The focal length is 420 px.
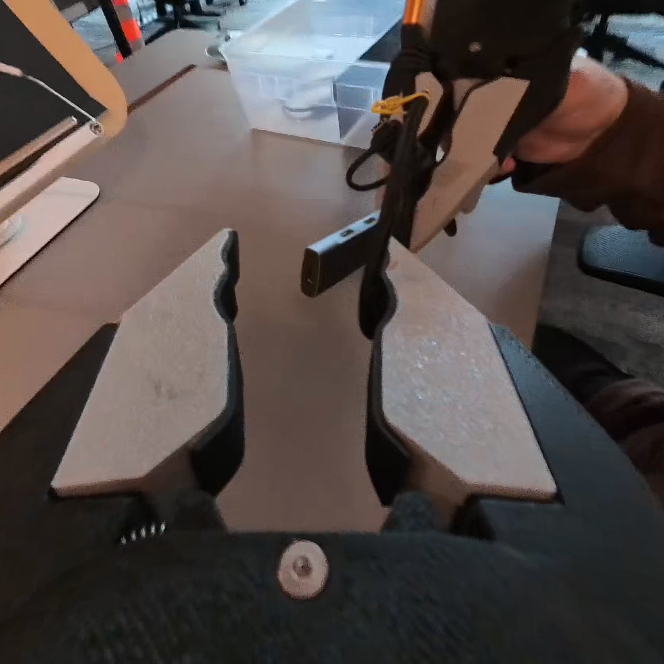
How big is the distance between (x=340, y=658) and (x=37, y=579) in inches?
1.49

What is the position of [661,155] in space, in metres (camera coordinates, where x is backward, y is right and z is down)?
(-0.304, 0.235, -0.130)

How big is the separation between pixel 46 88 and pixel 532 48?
395 mm

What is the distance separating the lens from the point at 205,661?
0.05 metres

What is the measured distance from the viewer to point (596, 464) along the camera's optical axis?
0.07 m

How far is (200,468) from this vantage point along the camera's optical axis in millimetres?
72

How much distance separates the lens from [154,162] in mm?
489

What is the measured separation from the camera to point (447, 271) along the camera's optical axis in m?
0.36

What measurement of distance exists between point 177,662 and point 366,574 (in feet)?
0.07

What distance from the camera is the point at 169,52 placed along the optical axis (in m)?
0.70

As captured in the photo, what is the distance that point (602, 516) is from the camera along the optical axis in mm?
66

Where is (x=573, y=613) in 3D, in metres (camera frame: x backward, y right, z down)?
(-0.053, 0.026, 0.030)

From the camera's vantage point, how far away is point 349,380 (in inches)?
12.06

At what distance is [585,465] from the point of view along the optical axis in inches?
2.80

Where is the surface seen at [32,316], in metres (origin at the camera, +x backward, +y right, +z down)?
(-0.361, -0.267, -0.018)
